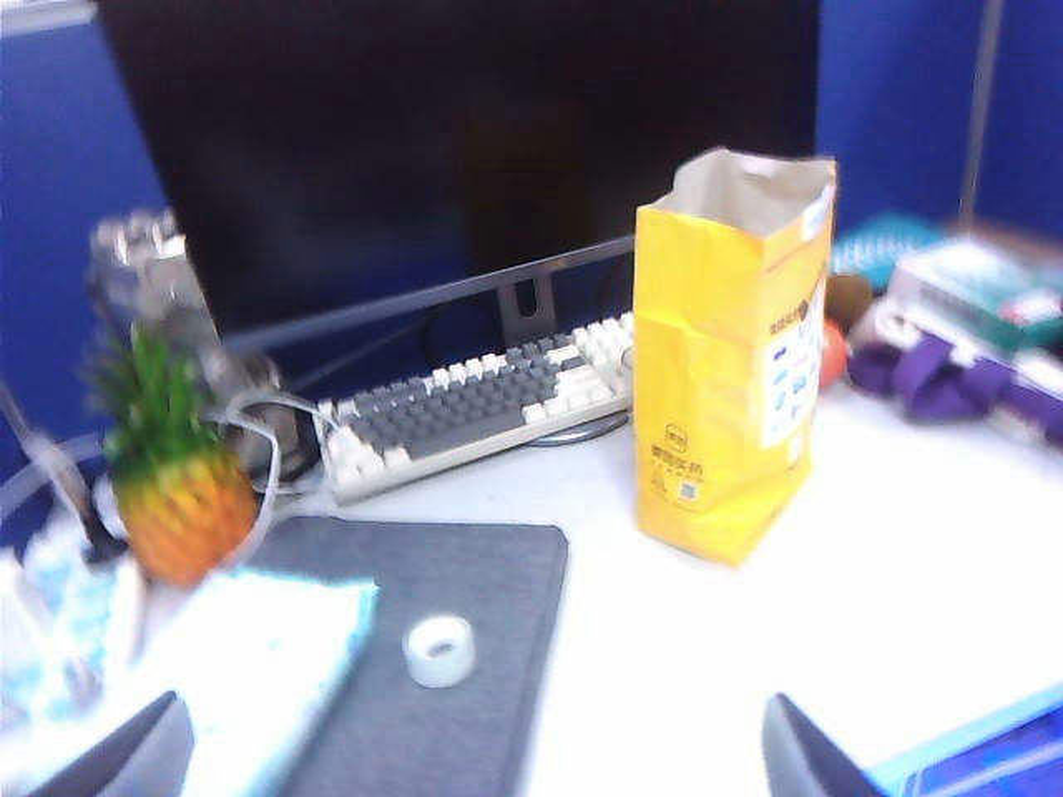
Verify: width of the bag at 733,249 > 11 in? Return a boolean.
false

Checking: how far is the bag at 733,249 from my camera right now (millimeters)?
roughly 454 mm

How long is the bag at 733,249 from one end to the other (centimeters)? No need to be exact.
roughly 31 cm

